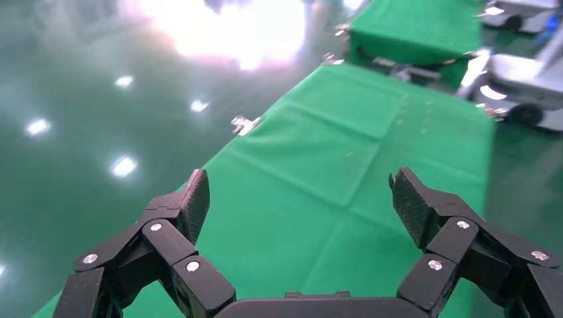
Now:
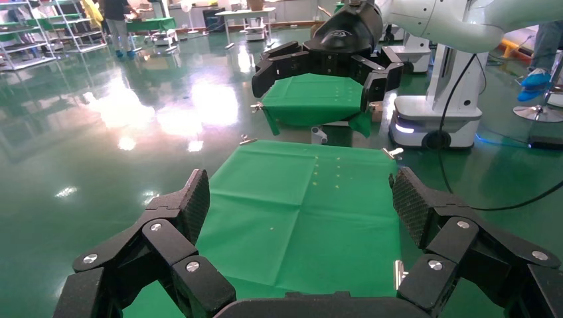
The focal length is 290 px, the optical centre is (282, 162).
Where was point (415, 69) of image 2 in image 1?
[526, 27]
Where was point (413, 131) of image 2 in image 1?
[503, 98]
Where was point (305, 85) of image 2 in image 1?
[401, 15]
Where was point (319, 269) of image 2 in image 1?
[393, 206]
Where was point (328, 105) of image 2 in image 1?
[424, 42]
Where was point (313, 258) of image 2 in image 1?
[388, 193]
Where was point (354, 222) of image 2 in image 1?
[437, 171]
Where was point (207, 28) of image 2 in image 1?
out of view
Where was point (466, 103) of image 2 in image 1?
out of view
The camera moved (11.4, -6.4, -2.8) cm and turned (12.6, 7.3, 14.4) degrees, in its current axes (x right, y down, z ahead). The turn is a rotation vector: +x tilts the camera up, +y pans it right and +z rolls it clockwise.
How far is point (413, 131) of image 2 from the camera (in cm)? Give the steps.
Match in image 1: (503, 98)
Lens distortion: small
Without the rotation = (503, 98) rotated by (-12.6, -7.3, -14.4) degrees = (430, 122)
Shift in x = 430 - 413 = 17 px
Pixels from centre = 430 - 282 = 148 px
Depth = (focal length * move right - pixels from centre * move ahead) / shift = (290 * 11.4 - 148 * (-2.8)) / 17 = (3306 - (-414.4)) / 17 = 3720.4 / 17 = 218.8 cm
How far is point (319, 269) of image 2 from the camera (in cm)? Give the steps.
Match in image 1: (393, 206)
Lens distortion: small
Without the rotation = (393, 206) rotated by (-12.6, -7.3, -14.4) degrees = (372, 245)
Shift in x = 372 - 319 = 53 px
Pixels from centre = 372 - 282 = 90 px
Depth = (focal length * move right - pixels from centre * move ahead) / shift = (290 * 11.4 - 90 * (-2.8)) / 53 = (3306 - (-252)) / 53 = 3558 / 53 = 67.1 cm
